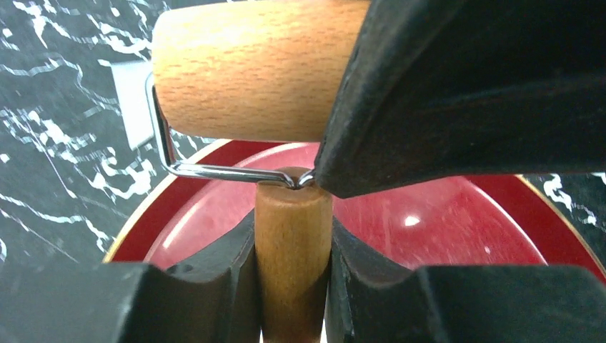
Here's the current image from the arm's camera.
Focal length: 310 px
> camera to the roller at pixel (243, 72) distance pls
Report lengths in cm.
Roughly 5.9 cm.
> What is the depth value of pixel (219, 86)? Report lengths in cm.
Its depth is about 6.0 cm.
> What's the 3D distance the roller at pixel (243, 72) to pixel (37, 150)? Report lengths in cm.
Approximately 24.5 cm.
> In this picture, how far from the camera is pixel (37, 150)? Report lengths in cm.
Around 22.4 cm.
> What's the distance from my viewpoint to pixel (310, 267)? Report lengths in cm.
About 8.8 cm.
